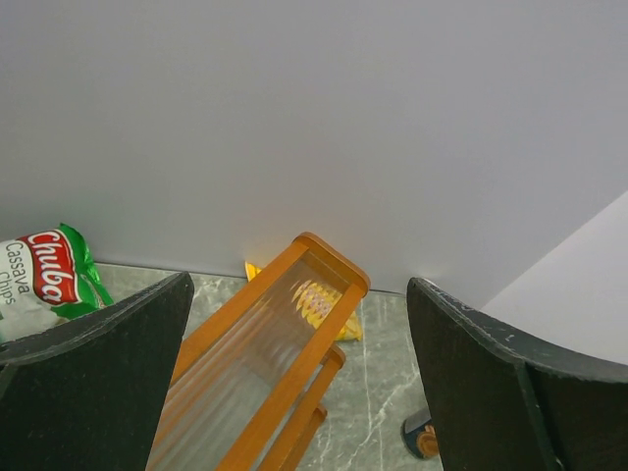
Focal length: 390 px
Prompt: Which sits closer to the camera, the spot at pixel (x=542, y=351) or the spot at pixel (x=341, y=55), in this frame?
Options: the spot at pixel (x=341, y=55) | the spot at pixel (x=542, y=351)
Response: the spot at pixel (x=542, y=351)

Prompt: Next: depth of the spot at pixel (x=396, y=154) minus depth of the spot at pixel (x=98, y=305).
Options: 0.085m | 0.167m
Response: 0.085m

Prompt: Not the pixel distance, the real one: how far is the spot at pixel (x=396, y=154) from the spot at pixel (x=544, y=109)?
Options: 0.238m | 0.640m | 0.390m
Response: 0.238m

Prompt: Measure the straight-line distance from the spot at pixel (x=465, y=331) to the spot at pixel (x=542, y=351).
Response: 0.017m

Prompt: How far away from the viewer does the spot at pixel (x=347, y=227) sit?
Options: 0.373m | 0.739m
Response: 0.739m

Prompt: The spot at pixel (x=347, y=227) to the spot at pixel (x=341, y=55), how far?
Options: 0.331m | 0.480m
Response: 0.331m

Prompt: i need the depth for the spot at pixel (x=465, y=331)
Options: 0.061m | 0.091m | 0.135m | 0.041m
Response: 0.091m

